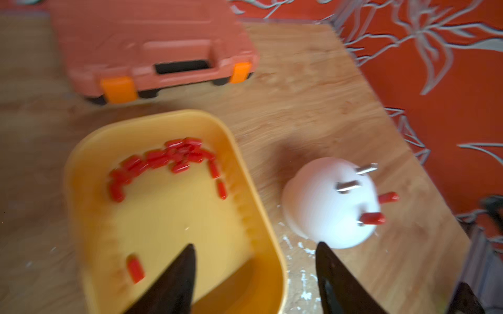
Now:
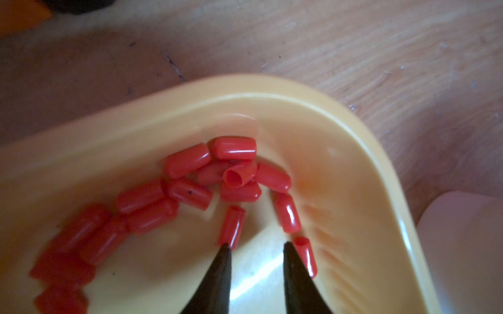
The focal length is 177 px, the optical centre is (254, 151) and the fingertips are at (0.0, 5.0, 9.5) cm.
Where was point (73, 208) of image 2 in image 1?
[129, 156]
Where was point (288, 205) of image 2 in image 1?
[214, 165]
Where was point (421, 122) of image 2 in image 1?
[280, 144]
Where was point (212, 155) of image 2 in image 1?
[184, 143]
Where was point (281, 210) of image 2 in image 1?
[211, 167]
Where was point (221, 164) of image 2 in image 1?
[187, 146]
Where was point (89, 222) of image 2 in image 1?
[134, 161]
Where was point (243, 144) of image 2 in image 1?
[196, 140]
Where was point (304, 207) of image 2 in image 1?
[221, 167]
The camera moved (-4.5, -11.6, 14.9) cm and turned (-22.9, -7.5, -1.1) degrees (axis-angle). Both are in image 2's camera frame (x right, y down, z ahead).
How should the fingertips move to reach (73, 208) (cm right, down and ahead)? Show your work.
In image 1: (129, 156)
Lens distortion: small
With the camera's turn undone = (129, 156) rotated by (22.9, 7.5, 1.1) degrees = (154, 82)
Disparity in y = 82 − 208 = -126 px
Pixels from centre = 82 − 151 = -69 px
Depth = (focal length × move down − pixels from centre × move ahead) / disparity = (177 × (-11.6) − (-69) × 14.9) / (-126) = (-2053.2 − (-1028.1)) / (-126) = -1025.1 / (-126) = 8.1 cm
Right of the camera ≈ -8.3 cm
Down from the camera ≈ 2.4 cm
Offset = (right, down, depth) − fingertips = (-8.3, 2.4, 8.1) − (0.0, 5.0, 9.5) = (-8.3, -2.6, -1.4) cm
Between the fingers? no
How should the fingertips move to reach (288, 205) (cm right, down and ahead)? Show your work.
In image 1: (214, 165)
Lens distortion: small
With the camera's turn undone = (214, 165) rotated by (22.9, 7.5, 1.1) degrees = (237, 92)
Disparity in y = 92 − 205 = -113 px
Pixels from centre = 92 − 151 = -59 px
Depth = (focal length × move down − pixels from centre × move ahead) / disparity = (177 × (-11.6) − (-59) × 14.9) / (-113) = (-2053.2 − (-879.1)) / (-113) = -1174.1 / (-113) = 10.4 cm
Right of the camera ≈ 2.0 cm
Down from the camera ≈ 2.9 cm
Offset = (right, down, depth) − fingertips = (2.0, 2.9, 10.4) − (0.0, 5.0, 9.5) = (2.0, -2.1, 0.9) cm
Between the fingers? no
